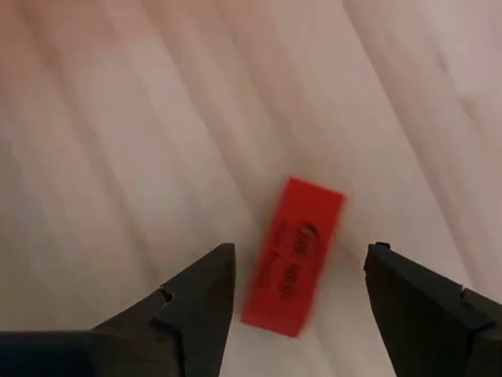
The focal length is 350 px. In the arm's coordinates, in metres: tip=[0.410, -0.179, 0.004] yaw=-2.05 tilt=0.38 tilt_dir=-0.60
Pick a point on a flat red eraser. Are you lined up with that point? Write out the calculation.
Flat red eraser: at (295, 257)
Where the gripper would land: (307, 256)
Gap right in the image ≈ -0.004 m
Gap up in the image ≈ 0.000 m
Image right, in the arm's axes = (cos(yaw), sin(yaw)) = (cos(-2.05), sin(-2.05)) = (-0.461, -0.887)
Image up, in the arm's axes = (-sin(yaw), cos(yaw)) = (0.887, -0.461)
Move = gap right × image right + gap up × image up = -0.004 × (-0.461, -0.887) + 0.000 × (0.887, -0.461) = (0.002, 0.004) m
Target = tip + move = (0.410, -0.179) + (0.002, 0.004) = (0.412, -0.175) m
Length of the move = √(0.002² + 0.004²) = 0.004 m
Lined up (within 0.02 m)? 0.004 < 0.02, so yes
